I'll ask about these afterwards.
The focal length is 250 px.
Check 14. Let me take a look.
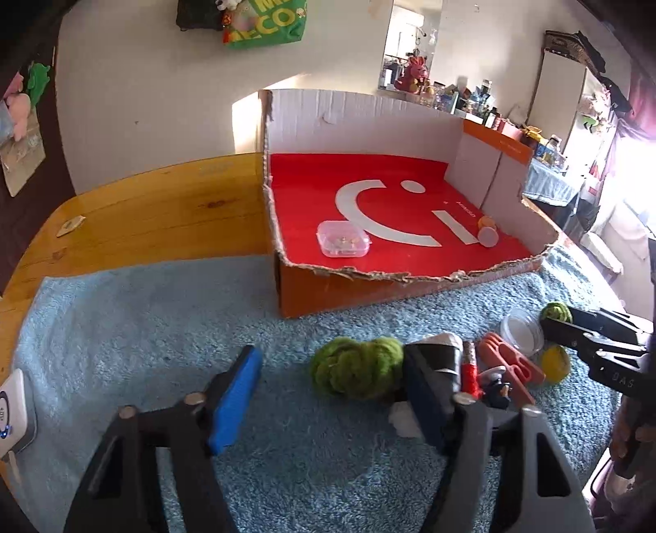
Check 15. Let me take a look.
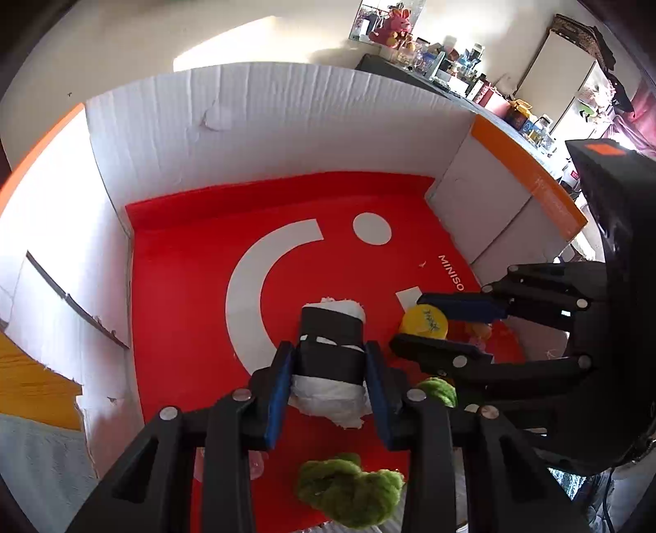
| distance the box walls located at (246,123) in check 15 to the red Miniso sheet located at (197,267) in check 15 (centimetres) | 9.2 |
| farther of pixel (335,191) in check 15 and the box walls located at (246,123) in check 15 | pixel (335,191) in check 15 |
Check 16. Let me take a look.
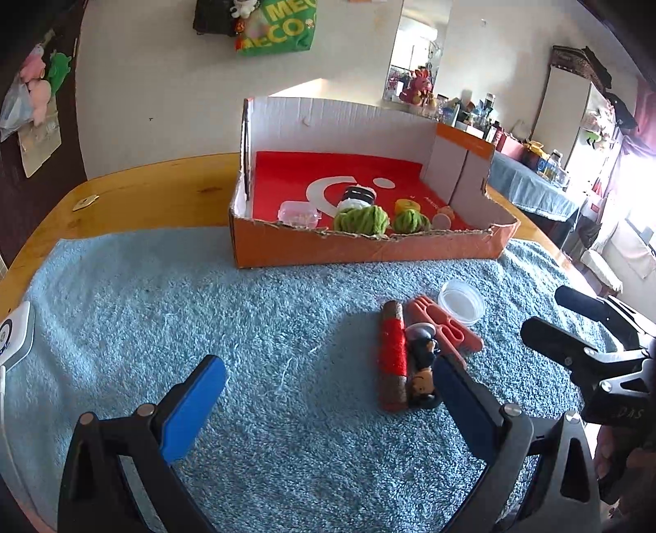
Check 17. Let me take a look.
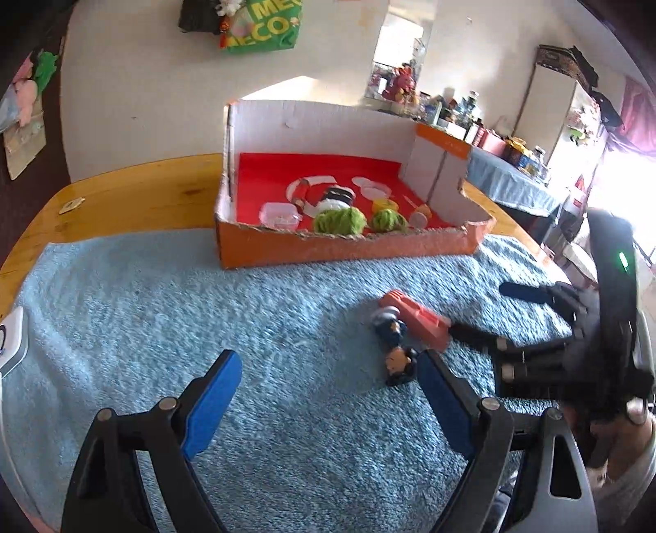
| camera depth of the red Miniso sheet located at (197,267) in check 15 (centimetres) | 14.2 |
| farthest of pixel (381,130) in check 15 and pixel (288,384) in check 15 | pixel (381,130) in check 15 |
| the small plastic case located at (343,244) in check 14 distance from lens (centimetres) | 17.5 |
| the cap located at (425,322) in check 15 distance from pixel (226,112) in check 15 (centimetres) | 17.0 |
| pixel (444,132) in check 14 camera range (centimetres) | 27.6 |
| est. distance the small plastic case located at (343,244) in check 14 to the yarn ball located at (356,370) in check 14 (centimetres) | 9.6 |
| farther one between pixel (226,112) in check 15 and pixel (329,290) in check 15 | pixel (329,290) in check 15 |
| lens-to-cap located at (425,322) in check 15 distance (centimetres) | 14.4 |
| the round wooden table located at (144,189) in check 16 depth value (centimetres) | 27.6 |
